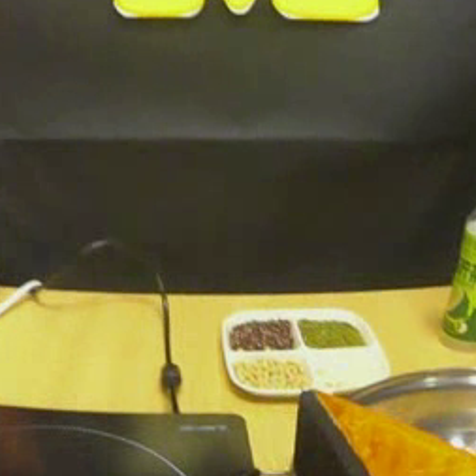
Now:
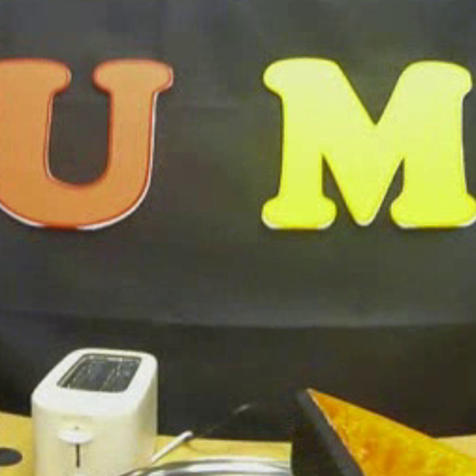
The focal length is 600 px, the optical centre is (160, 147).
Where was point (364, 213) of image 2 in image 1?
[239, 0]
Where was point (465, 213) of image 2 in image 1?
[364, 5]
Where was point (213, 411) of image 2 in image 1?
[60, 250]
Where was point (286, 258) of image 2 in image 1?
[147, 56]
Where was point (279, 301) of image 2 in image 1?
[136, 111]
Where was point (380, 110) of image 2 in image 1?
out of view
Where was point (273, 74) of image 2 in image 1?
out of view
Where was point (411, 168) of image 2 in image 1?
out of view
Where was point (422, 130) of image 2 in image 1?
out of view
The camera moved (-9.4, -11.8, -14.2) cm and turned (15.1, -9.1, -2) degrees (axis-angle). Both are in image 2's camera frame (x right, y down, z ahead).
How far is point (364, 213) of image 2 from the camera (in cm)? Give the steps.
Same point in image 1: (239, 0)
Lens distortion: too large to triangulate
Depth by eye ≈ 86.9 cm
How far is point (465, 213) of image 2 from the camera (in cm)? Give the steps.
Same point in image 1: (364, 5)
Lens distortion: too large to triangulate
Depth by eye ≈ 83.9 cm
